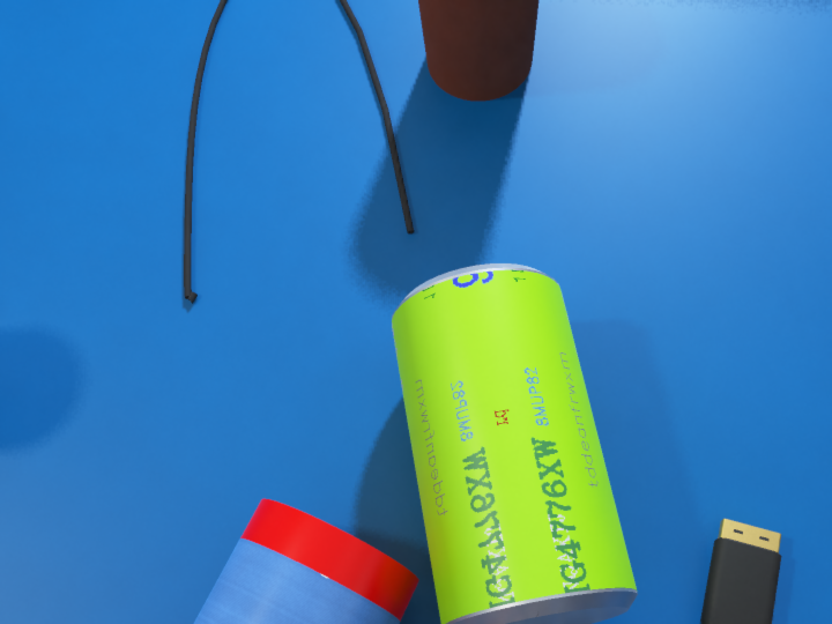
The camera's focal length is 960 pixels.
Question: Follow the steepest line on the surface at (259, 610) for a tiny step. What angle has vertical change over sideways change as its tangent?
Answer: 11°

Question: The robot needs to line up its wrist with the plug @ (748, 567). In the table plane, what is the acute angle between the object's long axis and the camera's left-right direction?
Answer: 73°

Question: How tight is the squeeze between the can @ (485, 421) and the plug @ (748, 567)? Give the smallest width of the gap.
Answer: 32 mm

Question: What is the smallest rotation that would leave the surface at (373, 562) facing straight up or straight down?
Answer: 37°

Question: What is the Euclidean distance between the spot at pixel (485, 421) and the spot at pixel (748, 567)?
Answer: 114 mm

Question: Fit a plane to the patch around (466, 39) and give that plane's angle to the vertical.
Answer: 2°

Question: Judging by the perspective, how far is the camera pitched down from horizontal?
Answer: 65°

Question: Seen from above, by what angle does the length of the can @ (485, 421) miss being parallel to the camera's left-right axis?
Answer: 81°

